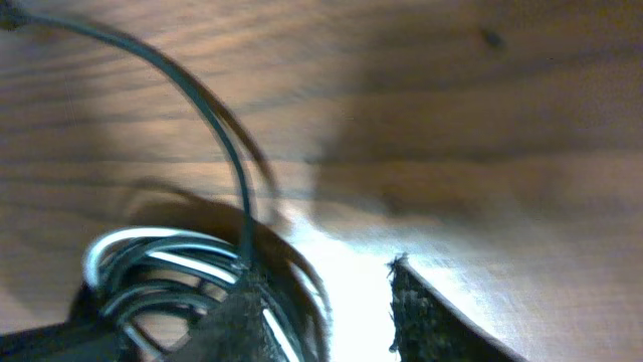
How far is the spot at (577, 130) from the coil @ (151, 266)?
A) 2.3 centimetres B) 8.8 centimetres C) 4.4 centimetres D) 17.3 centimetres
D) 17.3 centimetres

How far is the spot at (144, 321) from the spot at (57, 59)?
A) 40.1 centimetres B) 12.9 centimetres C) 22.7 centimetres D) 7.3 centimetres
B) 12.9 centimetres

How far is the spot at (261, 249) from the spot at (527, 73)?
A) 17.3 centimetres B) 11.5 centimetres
B) 11.5 centimetres

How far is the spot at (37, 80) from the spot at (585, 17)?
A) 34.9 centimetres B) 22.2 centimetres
B) 22.2 centimetres

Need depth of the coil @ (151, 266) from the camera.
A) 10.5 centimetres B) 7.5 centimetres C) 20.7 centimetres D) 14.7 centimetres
D) 14.7 centimetres

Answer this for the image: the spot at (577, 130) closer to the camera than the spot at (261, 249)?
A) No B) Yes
B) Yes

